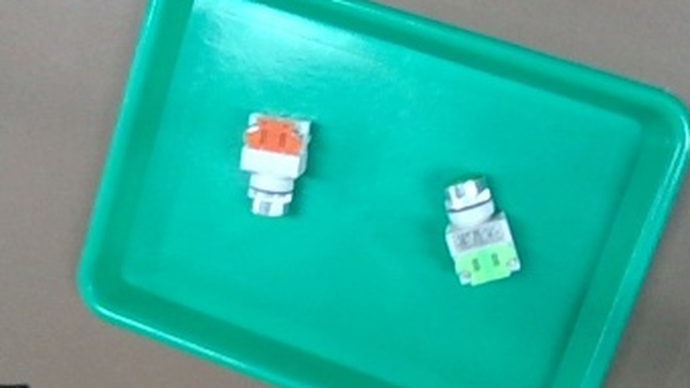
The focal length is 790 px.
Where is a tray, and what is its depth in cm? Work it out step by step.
Pixel: (168, 277)
Endpoints: (113, 138), (636, 296)
Apparent size = sqrt((636 - 113)^2 + (296 - 138)^2) = 546 px
Actual size ≈ 33.8 cm
Distance from the camera = focal length * actual size / apparent size = 790 * 33.8 / 546 = 48.9 cm
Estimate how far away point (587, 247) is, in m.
0.486
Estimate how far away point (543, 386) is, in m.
0.500
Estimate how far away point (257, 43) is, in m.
0.510
